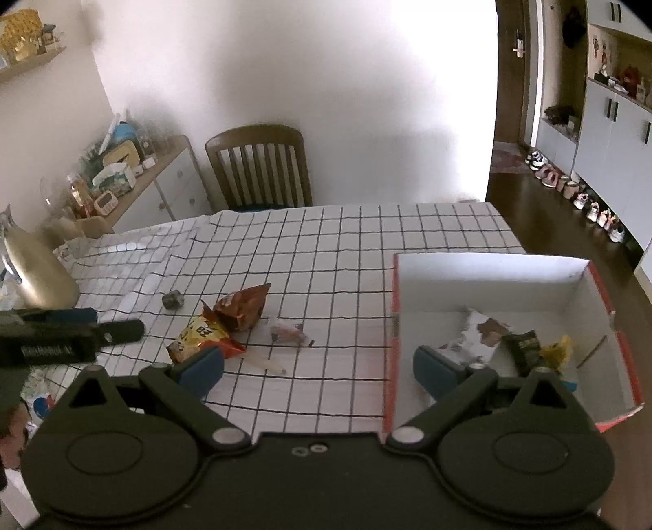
Estimate depth: point (x=116, y=224). Measure in m. Just the number.
Answer: 0.75
How far off is point (x=456, y=161) from whoever took this picture? Measure in m. Just the number.
Answer: 1.12
Check if point (x=395, y=178) is closer to camera than point (x=523, y=80). (yes/no)
Answer: Yes
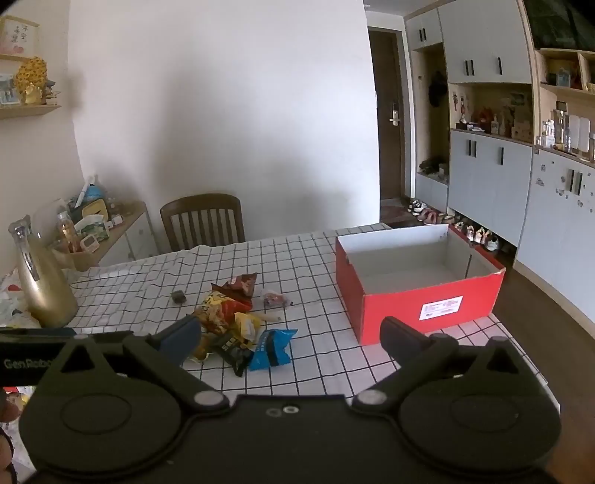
Estimate depth: point (x=151, y=102). Measure in m. Just the number.
Answer: 1.08
How far off is point (x=309, y=206) from whoever took this picture? Measure in m. Just the number.
Answer: 1.47
Check if point (x=321, y=323) is closer to camera than point (x=378, y=371). (yes/no)
Answer: No
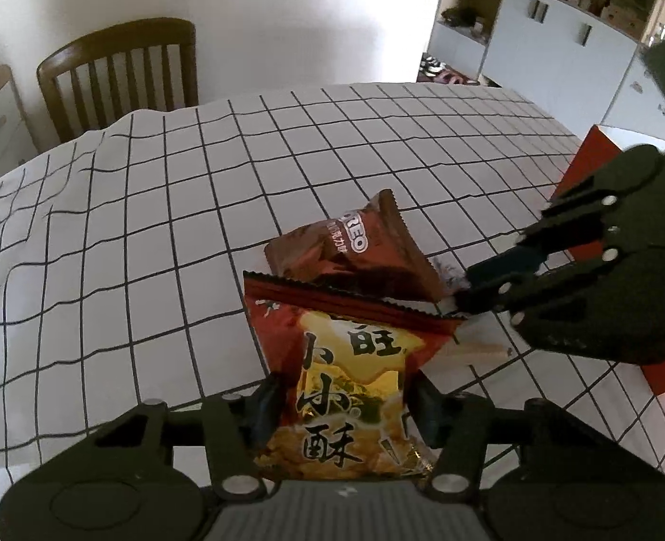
Estimate depth: point (x=571, y=169). Measure in m. Just the number.
Answer: 0.25
How far off is point (x=469, y=60) from whoever took this picture? Measure in m. Just the number.
Answer: 2.20
Check if point (x=513, y=84) is closer to camera than point (x=499, y=247). (yes/no)
Answer: No
